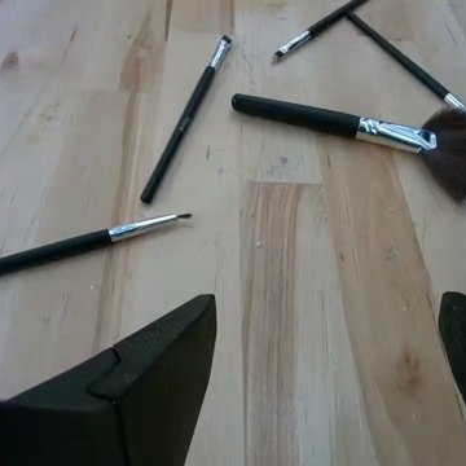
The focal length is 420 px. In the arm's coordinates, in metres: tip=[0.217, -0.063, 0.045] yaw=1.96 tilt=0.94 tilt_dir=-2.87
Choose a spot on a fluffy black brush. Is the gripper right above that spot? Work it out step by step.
Fluffy black brush: at (456, 144)
Going straight down, the gripper lands at: (295, 373)
Gap right in the image ~ 0.087 m
Gap up in the image ~ 0.123 m
Image right, in the arm's axes = (cos(yaw), sin(yaw)) = (cos(1.96), sin(1.96)) = (-0.379, 0.925)
Image up, in the arm's axes = (-sin(yaw), cos(yaw)) = (-0.925, -0.379)
Move = gap right * image right + gap up * image up = 0.087 * (-0.379, 0.925) + 0.123 * (-0.925, -0.379) = (-0.147, 0.034) m
Goal = tip + move = (0.217, -0.063) + (-0.147, 0.034) = (0.070, -0.029) m
Distance to move = sqrt((-0.147)**2 + 0.034**2) = 0.151 m
Lined up (within 0.02 m)? 0.151 >= 0.02, so no
